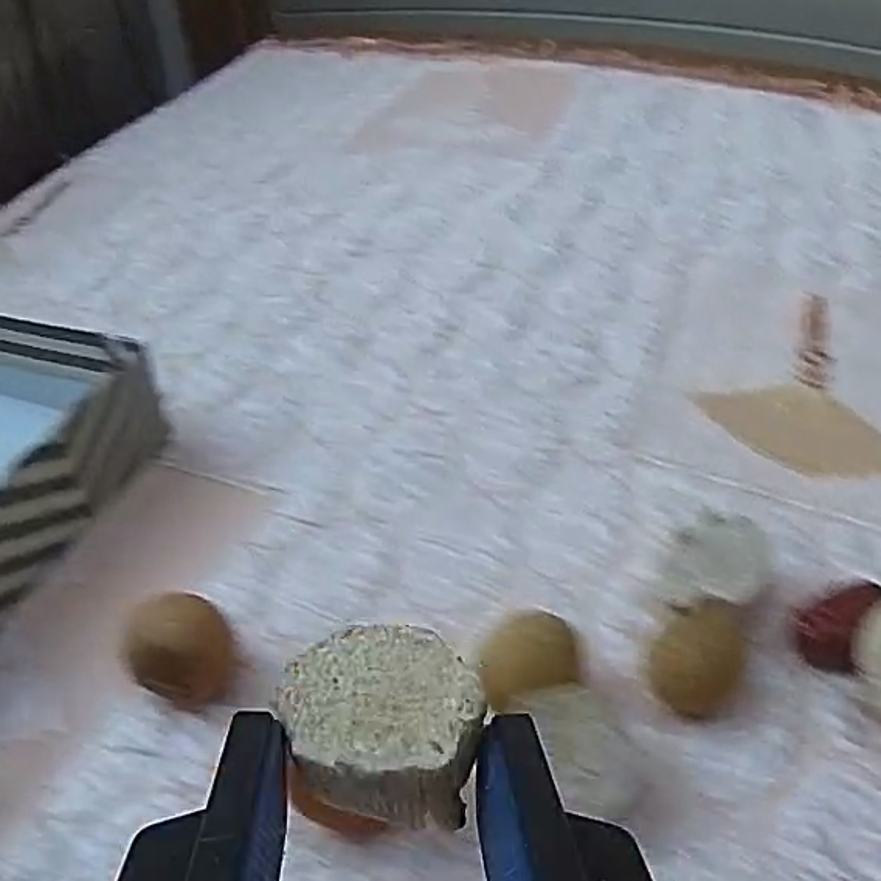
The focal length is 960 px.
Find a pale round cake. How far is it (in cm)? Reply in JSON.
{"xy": [386, 720], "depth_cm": 11.5}
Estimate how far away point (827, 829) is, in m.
0.18
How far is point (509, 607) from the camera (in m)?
0.24
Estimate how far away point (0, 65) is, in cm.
61.5
